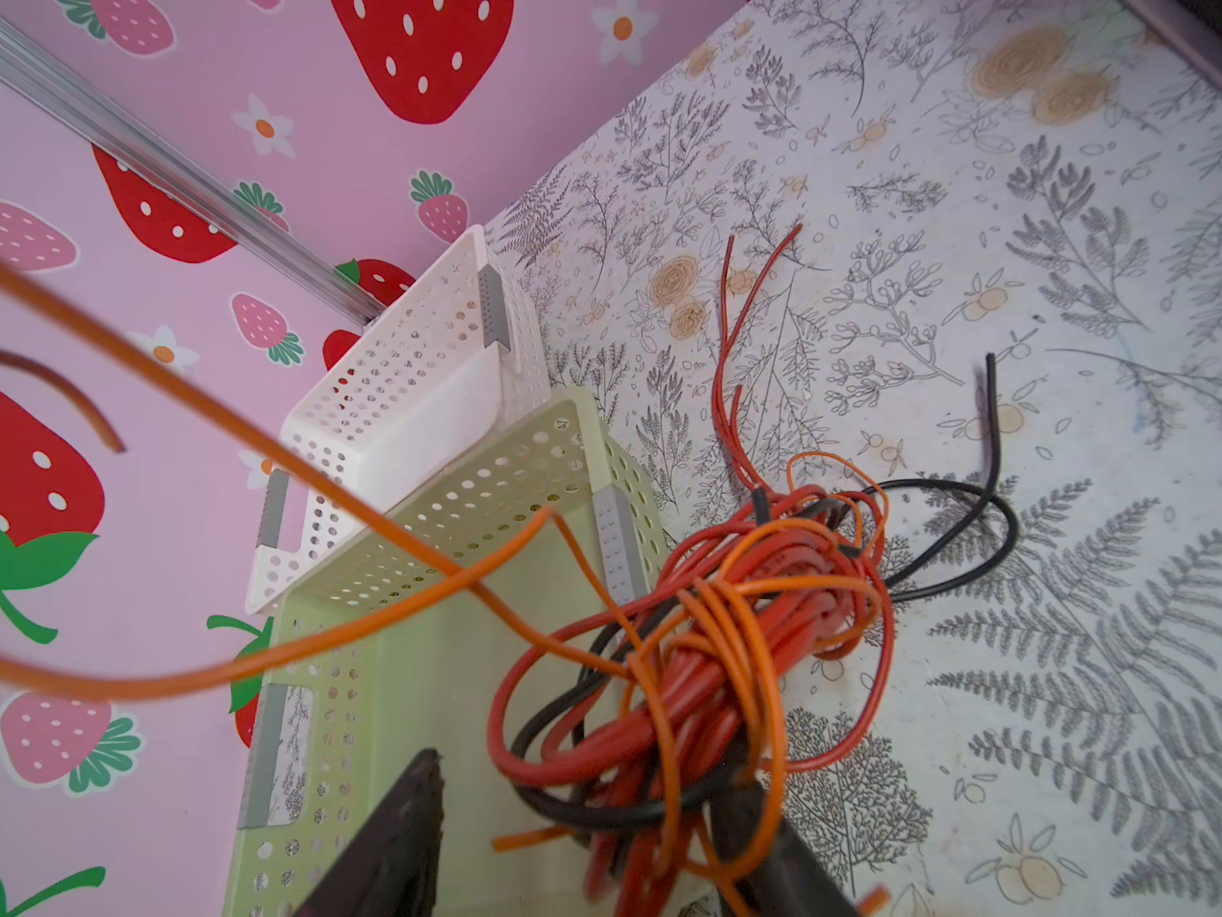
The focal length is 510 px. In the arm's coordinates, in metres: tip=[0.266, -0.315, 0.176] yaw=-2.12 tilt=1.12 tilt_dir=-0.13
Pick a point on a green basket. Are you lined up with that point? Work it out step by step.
Green basket: pixel (383, 698)
Going straight down, the gripper lands at: (573, 777)
Gap right in the image ≈ -0.319 m
Gap up in the image ≈ 0.053 m
Image right, in the arm's axes = (cos(yaw), sin(yaw)) = (cos(-2.12), sin(-2.12)) = (-0.522, -0.853)
Image up, in the arm's axes = (-sin(yaw), cos(yaw)) = (0.853, -0.522)
Move = gap right × image right + gap up × image up = -0.319 × (-0.522, -0.853) + 0.053 × (0.853, -0.522) = (0.212, 0.244) m
New position = tip + move = (0.266, -0.315) + (0.212, 0.244) = (0.478, -0.071) m
Distance to move = √(0.212² + 0.244²) = 0.323 m
Lined up (within 0.02 m)? 0.323 ≥ 0.02, so no
